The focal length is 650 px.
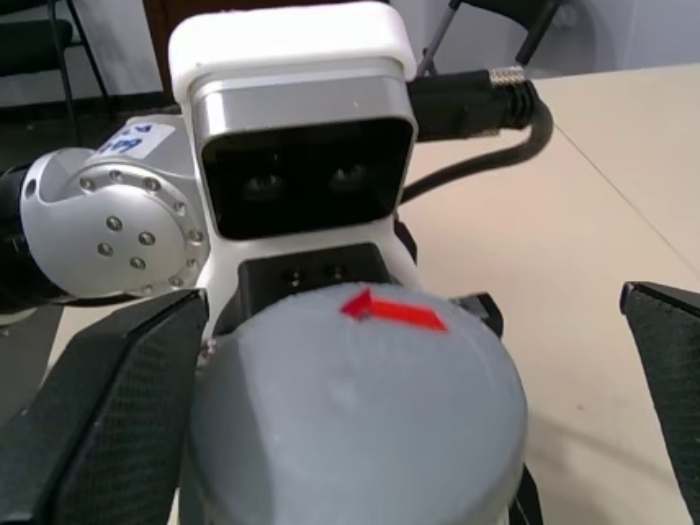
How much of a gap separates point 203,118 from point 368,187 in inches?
1.47

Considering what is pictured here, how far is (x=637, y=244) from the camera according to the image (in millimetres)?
426

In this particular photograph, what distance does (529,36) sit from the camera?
1.160 meters

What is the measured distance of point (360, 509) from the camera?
7.2cm

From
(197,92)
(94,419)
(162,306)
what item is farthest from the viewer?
(197,92)

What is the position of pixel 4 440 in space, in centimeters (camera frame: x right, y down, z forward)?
(-3.3, 1.7, 6.2)

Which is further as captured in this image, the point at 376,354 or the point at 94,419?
the point at 376,354

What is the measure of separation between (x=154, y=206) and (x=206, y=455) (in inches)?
5.51

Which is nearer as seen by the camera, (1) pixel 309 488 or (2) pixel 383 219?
(1) pixel 309 488

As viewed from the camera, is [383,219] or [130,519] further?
[383,219]

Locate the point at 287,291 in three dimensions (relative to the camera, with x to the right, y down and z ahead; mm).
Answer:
(-13, 6, 139)

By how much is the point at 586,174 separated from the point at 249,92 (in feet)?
1.445

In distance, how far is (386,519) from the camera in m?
0.071

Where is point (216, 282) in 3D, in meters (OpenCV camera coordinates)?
(-0.030, 0.004, 0.149)

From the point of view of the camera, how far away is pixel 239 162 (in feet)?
0.386

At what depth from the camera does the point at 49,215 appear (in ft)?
0.715

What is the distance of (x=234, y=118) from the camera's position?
11.0cm

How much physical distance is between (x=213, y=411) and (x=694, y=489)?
65 millimetres

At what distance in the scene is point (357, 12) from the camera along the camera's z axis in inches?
4.59

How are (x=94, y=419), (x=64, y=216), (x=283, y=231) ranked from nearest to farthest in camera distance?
(x=94, y=419) → (x=283, y=231) → (x=64, y=216)

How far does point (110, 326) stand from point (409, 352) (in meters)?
0.039

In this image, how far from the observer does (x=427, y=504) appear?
0.072 m

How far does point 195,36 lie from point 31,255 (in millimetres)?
146
